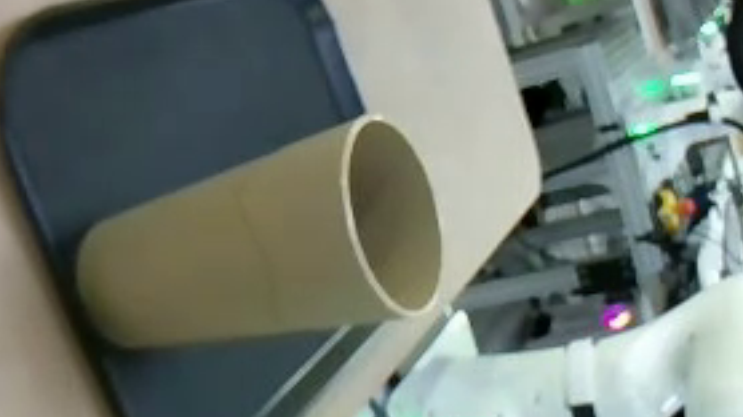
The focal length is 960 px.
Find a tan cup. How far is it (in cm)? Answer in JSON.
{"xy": [314, 236], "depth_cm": 35.8}
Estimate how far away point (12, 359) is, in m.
0.387
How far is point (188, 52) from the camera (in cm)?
51.4
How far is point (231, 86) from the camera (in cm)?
54.3
